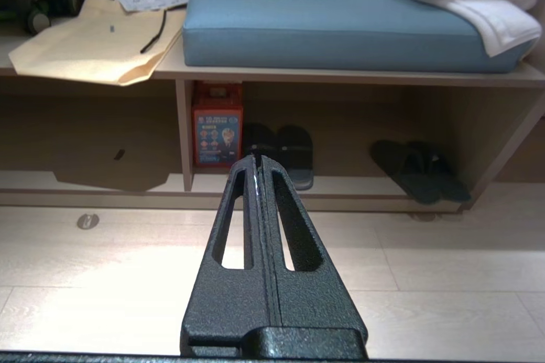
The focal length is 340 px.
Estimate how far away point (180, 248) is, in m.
0.89
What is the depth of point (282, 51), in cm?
69.9
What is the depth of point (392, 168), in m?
1.00
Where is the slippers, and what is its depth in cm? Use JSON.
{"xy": [420, 171], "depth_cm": 98.2}
